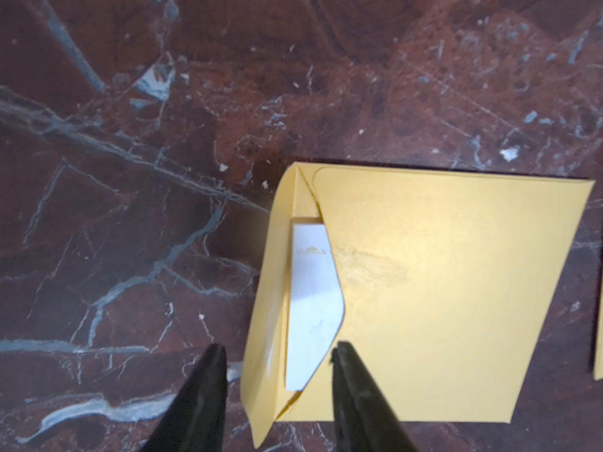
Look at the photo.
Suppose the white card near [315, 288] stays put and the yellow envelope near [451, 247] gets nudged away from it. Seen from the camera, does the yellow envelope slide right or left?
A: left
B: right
B
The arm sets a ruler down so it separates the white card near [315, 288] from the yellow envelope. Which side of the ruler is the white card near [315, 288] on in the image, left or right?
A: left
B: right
A
